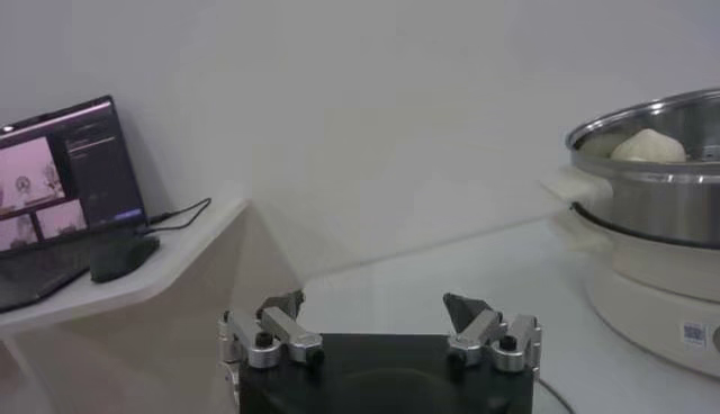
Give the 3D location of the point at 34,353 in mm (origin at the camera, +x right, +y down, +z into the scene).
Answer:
(-779, 345, 872)

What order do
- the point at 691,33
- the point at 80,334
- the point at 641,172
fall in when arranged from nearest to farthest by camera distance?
the point at 641,172 < the point at 691,33 < the point at 80,334

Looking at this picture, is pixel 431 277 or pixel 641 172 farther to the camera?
pixel 431 277

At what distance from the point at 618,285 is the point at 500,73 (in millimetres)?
412

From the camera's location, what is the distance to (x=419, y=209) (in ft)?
2.409

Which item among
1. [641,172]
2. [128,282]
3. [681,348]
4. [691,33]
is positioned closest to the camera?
[641,172]

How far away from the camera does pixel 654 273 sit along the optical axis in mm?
350

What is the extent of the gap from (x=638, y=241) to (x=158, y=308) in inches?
34.85

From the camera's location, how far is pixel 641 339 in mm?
388

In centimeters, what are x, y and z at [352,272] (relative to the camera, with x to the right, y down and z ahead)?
(-1.8, 12.9, 74.5)

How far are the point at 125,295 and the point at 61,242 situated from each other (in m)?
0.425

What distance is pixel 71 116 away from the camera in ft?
2.213

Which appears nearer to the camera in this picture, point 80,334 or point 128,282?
point 128,282

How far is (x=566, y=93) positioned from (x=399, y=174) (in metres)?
0.332

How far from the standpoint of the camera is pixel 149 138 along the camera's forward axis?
709 mm

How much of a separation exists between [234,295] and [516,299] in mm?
578

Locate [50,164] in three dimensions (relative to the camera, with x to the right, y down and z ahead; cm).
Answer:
(-58.8, -8.2, 69.0)

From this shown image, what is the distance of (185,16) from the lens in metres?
0.637

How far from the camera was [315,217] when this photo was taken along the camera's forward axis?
748 mm

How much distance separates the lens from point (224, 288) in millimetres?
804

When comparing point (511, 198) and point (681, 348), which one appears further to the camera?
point (511, 198)

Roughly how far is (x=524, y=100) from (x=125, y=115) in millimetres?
745

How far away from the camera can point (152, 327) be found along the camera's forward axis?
0.841 m
